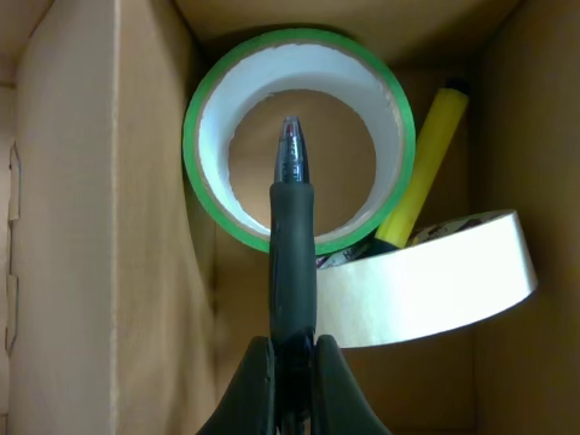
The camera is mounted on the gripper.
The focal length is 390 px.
How far is point (283, 399) from where the picture was taken?
A) 0.40 meters
B) 0.08 meters
C) 0.18 meters
Answer: B
How far is point (202, 375) from where the picture was taken?
A) 0.28 meters
B) 0.64 meters
C) 0.18 meters
D) 0.42 meters
Answer: C
How far is point (123, 86) from where the picture was taken?
A) 0.02 meters
B) 0.04 meters
C) 0.07 meters
D) 0.11 meters
Answer: D
How far is point (116, 319) from where the picture was taken?
A) 0.23 meters
B) 0.11 meters
Answer: B
How far is point (143, 35) from where the picture was taken?
A) 0.12 meters
B) 0.37 meters
C) 0.21 meters
D) 0.07 meters
Answer: A
How far is point (225, 347) from where the picture was taken?
A) 0.20 meters
B) 0.11 meters
C) 0.06 meters
D) 0.38 meters
Answer: A
Point (225, 347) from point (388, 331), distance?
A) 0.12 meters
B) 0.05 meters
C) 0.08 meters
Answer: A
